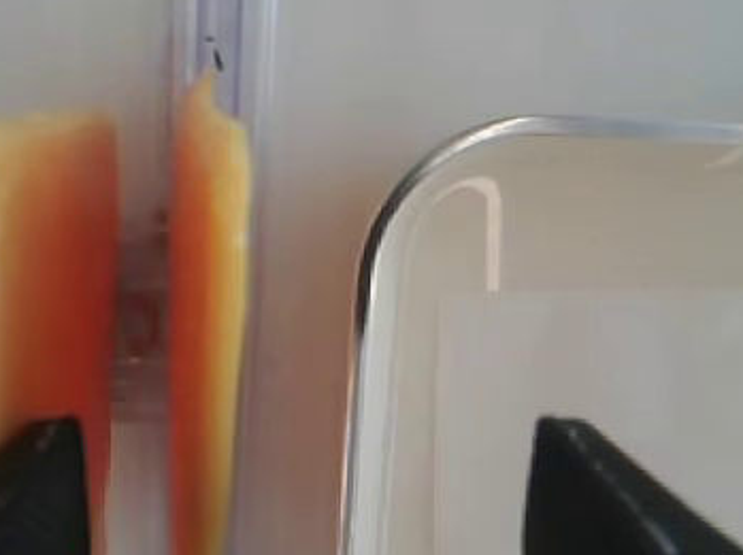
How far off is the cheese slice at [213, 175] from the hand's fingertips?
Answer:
0.04 metres.
